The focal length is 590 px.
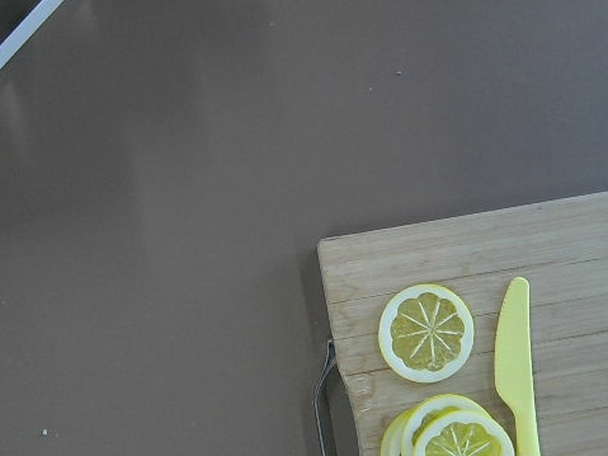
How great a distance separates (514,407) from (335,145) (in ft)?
0.65

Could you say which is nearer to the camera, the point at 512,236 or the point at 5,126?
the point at 512,236

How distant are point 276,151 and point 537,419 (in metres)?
0.23

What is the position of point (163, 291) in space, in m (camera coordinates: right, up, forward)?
(-0.089, -0.040, 0.375)

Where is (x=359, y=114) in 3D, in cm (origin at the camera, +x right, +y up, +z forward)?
(3.7, 7.5, 39.6)

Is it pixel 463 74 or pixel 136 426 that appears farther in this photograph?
pixel 463 74

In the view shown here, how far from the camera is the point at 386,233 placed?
368mm

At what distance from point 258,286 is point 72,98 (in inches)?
6.85

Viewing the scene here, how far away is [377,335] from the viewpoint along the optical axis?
13.99 inches

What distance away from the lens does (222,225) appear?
383mm

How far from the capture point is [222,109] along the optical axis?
1.300 ft

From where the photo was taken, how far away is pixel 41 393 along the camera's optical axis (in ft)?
1.20

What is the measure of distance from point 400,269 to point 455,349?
58 millimetres

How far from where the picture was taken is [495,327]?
0.36 meters

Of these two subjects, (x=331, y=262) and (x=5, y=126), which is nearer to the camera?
(x=331, y=262)

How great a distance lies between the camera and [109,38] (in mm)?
404

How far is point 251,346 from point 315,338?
1.59 inches

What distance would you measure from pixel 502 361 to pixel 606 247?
0.10 m

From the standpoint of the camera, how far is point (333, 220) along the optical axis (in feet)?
1.26

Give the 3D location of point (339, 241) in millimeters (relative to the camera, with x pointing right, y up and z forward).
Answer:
(22, -9, 366)

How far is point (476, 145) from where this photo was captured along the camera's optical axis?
0.39m
